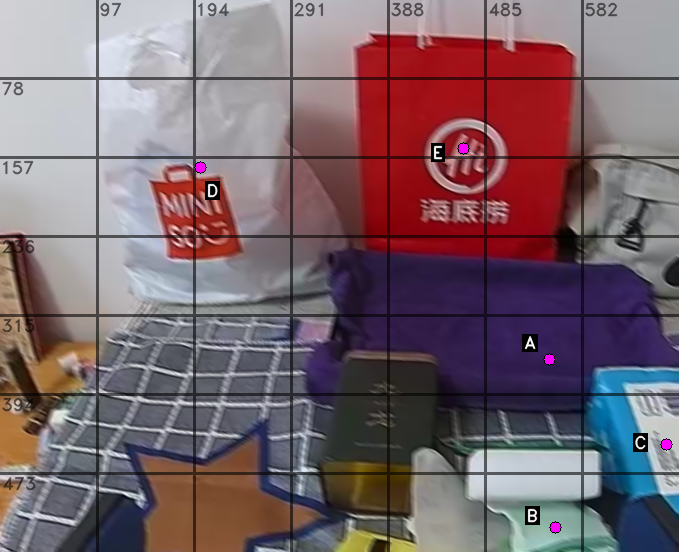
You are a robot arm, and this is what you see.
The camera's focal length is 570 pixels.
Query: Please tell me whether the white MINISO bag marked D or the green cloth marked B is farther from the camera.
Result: white MINISO bag
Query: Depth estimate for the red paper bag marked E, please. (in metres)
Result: 0.586
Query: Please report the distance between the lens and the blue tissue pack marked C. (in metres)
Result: 0.356
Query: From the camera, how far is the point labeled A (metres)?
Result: 0.530
